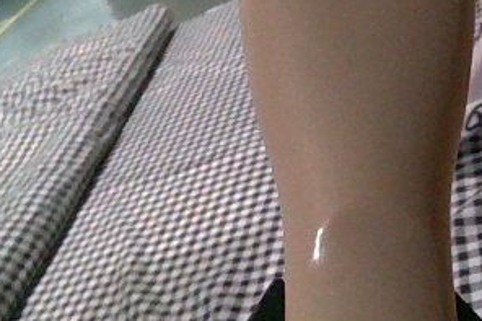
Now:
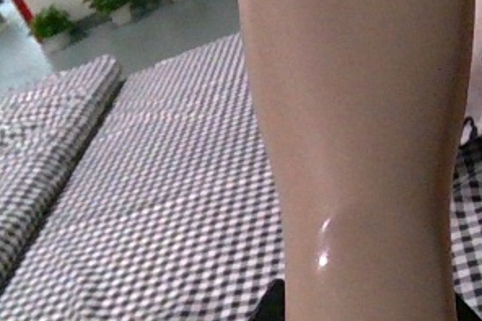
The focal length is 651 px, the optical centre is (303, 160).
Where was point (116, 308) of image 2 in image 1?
[161, 275]
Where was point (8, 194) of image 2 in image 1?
[60, 153]
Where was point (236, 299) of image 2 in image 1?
[279, 269]
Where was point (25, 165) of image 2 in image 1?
[76, 122]
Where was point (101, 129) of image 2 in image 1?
[151, 82]
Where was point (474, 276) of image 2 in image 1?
out of view
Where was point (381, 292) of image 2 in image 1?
moved
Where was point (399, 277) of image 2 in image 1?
moved
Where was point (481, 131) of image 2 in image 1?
out of view
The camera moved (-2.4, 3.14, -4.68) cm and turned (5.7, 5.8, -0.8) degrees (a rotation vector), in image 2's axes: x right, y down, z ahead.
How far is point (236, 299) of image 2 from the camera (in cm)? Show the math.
Same point in image 1: (279, 269)
Lens distortion: small
Without the rotation = (279, 269) rotated by (-5.7, -5.8, 0.8) degrees = (209, 337)
Parallax in y = 337 - 299 = 38 px
Pixels from centre = 337 - 160 = 177 px
Depth = (focal length · move down - pixels from centre · move ahead) / parallax = (651 · 3.14 - 177 · (-4.68)) / 38 = (2044.14 - (-828.36)) / 38 = 2872.5 / 38 = 75.6 cm
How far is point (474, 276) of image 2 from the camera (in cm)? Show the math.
Same point in image 1: out of view, so can't triangulate
Depth ≈ 62.8 cm
